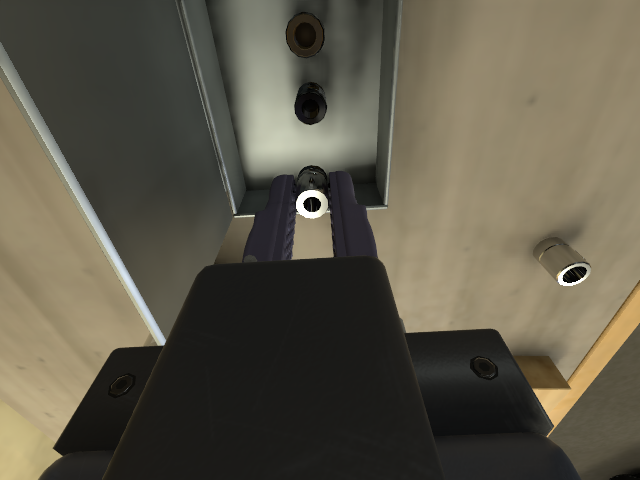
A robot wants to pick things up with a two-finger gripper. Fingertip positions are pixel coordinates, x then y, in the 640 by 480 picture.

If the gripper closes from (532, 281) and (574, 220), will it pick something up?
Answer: Yes

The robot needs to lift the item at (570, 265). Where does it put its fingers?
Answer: [[526, 270], [581, 234]]

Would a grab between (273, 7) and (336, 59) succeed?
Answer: No

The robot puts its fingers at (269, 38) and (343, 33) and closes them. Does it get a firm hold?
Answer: Yes

